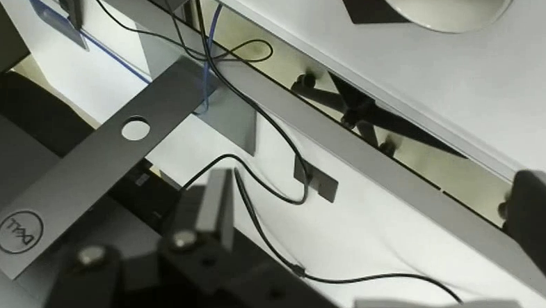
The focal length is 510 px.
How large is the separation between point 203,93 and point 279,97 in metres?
0.125

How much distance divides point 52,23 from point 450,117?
0.804 m

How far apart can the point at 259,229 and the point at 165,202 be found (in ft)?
1.151

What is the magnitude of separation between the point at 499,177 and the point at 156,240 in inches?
17.75

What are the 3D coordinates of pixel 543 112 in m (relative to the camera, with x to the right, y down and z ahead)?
(0.213, -0.033, 0.402)

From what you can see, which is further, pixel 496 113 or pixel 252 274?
pixel 496 113

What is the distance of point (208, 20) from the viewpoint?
693 millimetres

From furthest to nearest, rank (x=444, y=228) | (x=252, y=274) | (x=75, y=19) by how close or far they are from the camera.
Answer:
(x=75, y=19) > (x=444, y=228) > (x=252, y=274)

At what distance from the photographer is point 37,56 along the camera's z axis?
4.039ft

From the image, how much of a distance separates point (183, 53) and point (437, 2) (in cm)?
48.6

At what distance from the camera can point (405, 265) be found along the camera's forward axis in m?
0.782

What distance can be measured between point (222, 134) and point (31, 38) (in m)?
0.602

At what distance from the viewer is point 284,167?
80.2 cm

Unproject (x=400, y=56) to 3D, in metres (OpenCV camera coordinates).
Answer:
(0.115, -0.088, 0.456)

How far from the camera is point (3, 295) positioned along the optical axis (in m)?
0.660

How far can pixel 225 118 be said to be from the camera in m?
0.801

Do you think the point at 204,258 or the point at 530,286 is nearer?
the point at 204,258

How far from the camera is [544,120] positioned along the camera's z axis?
406mm

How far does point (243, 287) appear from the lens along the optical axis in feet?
0.309

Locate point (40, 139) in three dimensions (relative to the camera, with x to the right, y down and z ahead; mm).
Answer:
(-352, -23, 774)

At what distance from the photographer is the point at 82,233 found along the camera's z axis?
0.714m

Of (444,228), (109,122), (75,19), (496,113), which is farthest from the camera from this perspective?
(75,19)

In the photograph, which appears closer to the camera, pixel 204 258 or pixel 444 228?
pixel 204 258
